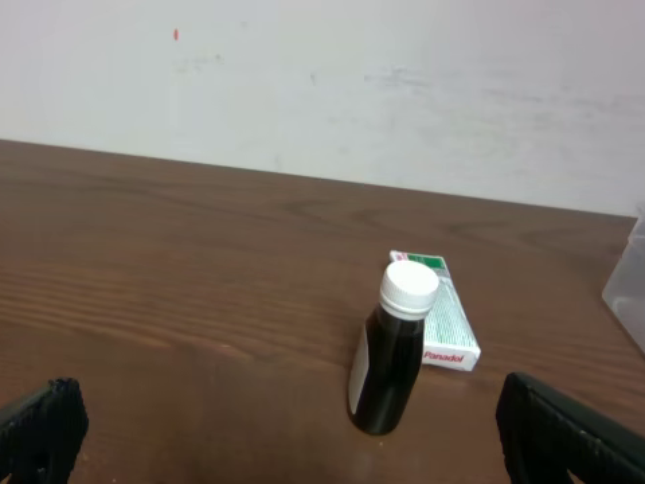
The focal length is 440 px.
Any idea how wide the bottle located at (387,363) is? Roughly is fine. 37 mm
